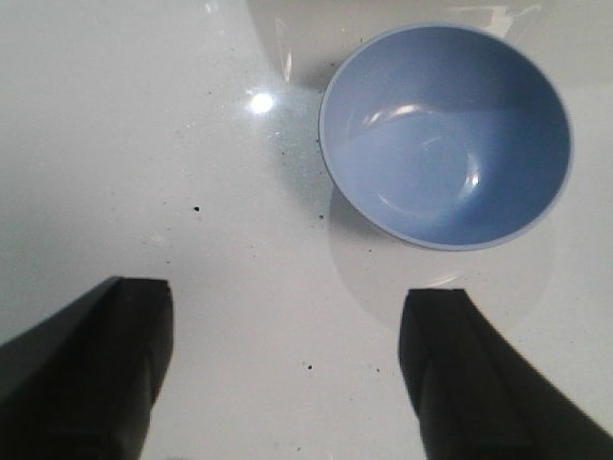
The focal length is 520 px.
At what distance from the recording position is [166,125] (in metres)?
0.341

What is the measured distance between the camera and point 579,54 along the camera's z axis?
358 millimetres

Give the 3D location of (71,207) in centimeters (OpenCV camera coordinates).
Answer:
(-14.6, -1.4, 32.5)

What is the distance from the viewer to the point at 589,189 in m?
0.330

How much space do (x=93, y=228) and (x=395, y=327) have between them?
19.0cm

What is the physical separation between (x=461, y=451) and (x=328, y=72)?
0.310 m

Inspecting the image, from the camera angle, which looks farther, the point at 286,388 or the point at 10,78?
the point at 10,78

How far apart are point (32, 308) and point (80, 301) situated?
0.239 m

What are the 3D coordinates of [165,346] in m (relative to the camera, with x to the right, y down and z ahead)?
(-0.029, 0.024, 0.108)

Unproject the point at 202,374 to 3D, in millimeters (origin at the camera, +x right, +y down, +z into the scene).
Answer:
(-58, 80, 298)

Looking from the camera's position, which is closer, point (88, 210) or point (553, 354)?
point (553, 354)

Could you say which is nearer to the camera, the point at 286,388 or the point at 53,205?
the point at 286,388

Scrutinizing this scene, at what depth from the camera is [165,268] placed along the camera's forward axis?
1.030 feet

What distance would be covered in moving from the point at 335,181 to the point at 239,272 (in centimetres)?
8.7

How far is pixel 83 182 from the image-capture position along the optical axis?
0.329 meters

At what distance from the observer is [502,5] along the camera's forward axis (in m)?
0.369

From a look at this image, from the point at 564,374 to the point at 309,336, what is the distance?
141 mm

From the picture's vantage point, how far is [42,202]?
326mm

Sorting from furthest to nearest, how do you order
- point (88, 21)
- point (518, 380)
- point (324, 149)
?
point (88, 21), point (324, 149), point (518, 380)

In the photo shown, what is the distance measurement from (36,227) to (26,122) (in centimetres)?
7.5

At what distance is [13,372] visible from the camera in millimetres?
76

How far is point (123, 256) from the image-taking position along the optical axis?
0.316 meters

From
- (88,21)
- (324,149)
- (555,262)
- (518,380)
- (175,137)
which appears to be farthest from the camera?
(88,21)
